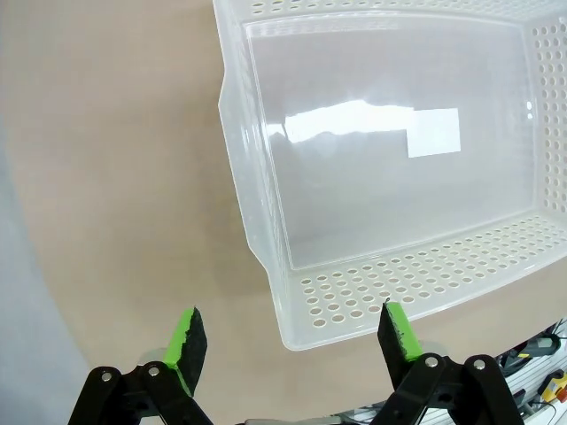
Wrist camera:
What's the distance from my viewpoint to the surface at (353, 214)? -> 23.9 centimeters.
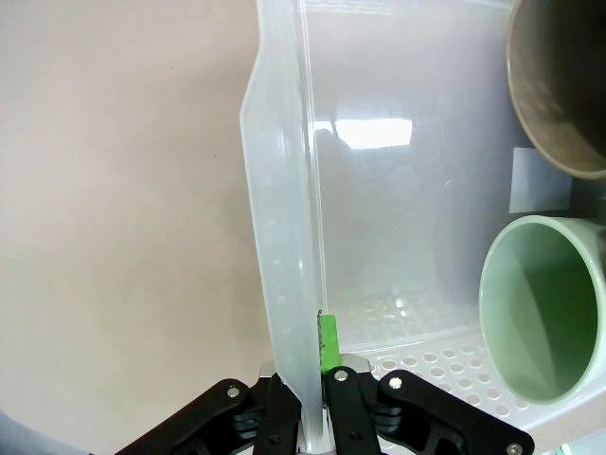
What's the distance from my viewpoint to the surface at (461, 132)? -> 17.7 centimeters.
